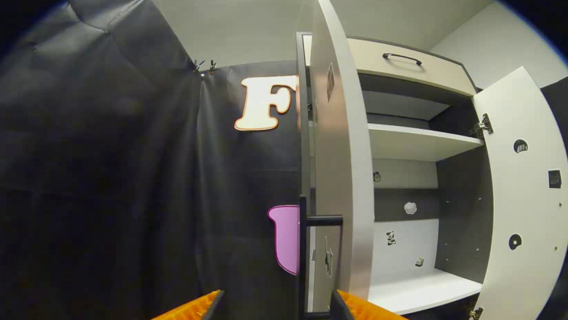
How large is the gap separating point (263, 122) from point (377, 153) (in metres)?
0.45

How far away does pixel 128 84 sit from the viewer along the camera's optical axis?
1.337 feet

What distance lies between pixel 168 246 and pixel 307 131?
56.5 centimetres

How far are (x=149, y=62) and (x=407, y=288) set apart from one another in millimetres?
1018

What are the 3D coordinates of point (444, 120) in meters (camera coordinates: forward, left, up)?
(0.588, -0.531, 0.177)

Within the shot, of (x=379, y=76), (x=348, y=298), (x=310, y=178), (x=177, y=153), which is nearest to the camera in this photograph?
(x=348, y=298)

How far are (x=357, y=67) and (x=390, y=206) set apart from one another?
0.48 meters

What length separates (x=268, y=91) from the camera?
0.89 metres

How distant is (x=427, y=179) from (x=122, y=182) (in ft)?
2.97

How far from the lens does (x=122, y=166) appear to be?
0.41m

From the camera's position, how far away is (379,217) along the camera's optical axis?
0.63m

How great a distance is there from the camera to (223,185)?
0.80 meters

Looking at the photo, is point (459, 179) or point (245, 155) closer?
point (459, 179)

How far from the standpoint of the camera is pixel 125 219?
39.7 centimetres

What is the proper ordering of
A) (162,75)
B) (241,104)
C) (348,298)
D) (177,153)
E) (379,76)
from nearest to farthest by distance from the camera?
(348,298)
(379,76)
(162,75)
(177,153)
(241,104)

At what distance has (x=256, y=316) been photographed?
66.3 centimetres

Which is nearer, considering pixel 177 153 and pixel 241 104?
pixel 177 153

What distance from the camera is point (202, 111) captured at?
89.3 centimetres

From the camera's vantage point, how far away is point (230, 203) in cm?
78.1

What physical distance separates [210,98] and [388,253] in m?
0.99

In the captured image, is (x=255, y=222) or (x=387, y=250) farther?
(x=255, y=222)

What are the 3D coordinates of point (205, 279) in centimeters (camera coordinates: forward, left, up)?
(69.8, 31.2, -51.4)

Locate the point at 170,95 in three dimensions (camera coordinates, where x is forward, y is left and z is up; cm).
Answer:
(64.3, 37.0, 26.2)
